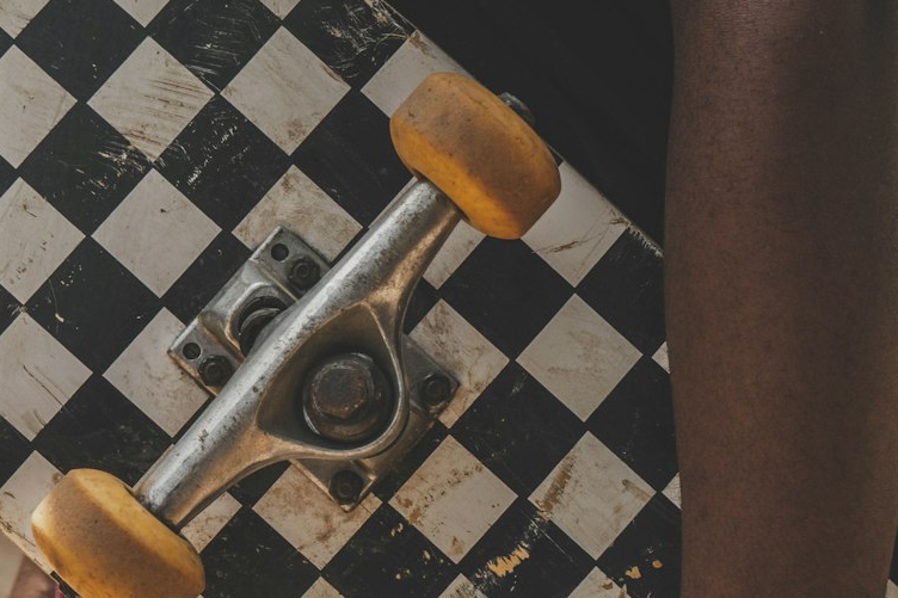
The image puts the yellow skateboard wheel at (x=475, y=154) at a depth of 24.8in.
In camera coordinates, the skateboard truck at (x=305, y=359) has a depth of 26.1in.
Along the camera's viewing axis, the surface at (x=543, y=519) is 27.8in out.
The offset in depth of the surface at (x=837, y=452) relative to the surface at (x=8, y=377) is -4.5in.
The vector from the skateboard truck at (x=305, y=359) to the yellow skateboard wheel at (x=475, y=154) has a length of 3.3in.
